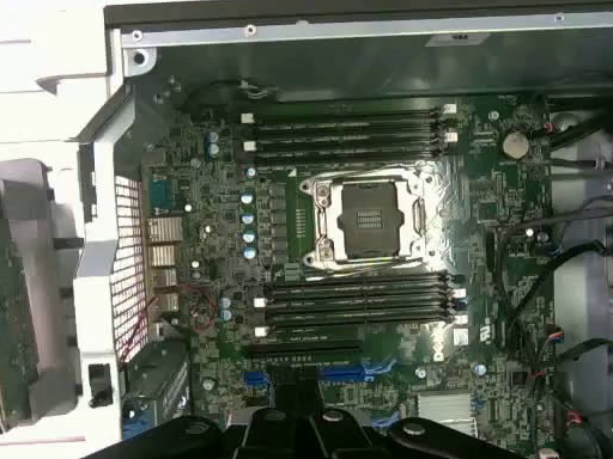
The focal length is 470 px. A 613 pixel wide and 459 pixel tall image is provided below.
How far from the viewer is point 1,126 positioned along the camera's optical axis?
36.1 cm

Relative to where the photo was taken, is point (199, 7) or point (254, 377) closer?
point (199, 7)

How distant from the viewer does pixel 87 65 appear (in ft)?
0.662

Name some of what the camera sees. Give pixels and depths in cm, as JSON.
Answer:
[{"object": "motherboard", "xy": [194, 226], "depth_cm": 35.4}, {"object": "matching bank", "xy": [354, 300], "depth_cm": 36.3}, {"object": "CPU socket", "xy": [363, 220], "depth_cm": 36.1}]

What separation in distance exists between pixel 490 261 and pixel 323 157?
0.151 meters

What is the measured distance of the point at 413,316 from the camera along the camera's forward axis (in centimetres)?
36.6

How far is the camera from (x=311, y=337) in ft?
1.188

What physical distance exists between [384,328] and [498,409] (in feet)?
0.366

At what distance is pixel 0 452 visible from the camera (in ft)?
1.186

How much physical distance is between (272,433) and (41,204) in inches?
13.25

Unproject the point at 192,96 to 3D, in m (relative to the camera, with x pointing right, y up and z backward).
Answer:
(-0.075, 0.087, -0.305)

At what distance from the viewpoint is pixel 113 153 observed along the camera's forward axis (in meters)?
0.219

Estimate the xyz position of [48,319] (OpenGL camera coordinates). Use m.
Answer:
(-0.205, -0.072, -0.359)

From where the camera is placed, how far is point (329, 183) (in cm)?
35.7

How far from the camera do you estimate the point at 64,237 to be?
1.200ft

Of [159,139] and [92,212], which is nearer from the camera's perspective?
[92,212]

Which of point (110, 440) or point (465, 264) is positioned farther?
point (465, 264)

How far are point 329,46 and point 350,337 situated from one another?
221 mm
